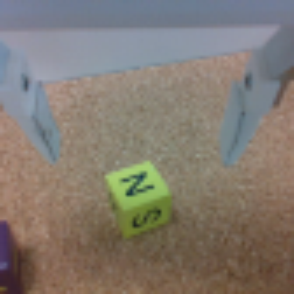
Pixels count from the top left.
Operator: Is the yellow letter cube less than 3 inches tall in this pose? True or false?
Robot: True.
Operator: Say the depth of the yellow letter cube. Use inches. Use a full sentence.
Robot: The yellow letter cube is at a depth of 9.5 inches.
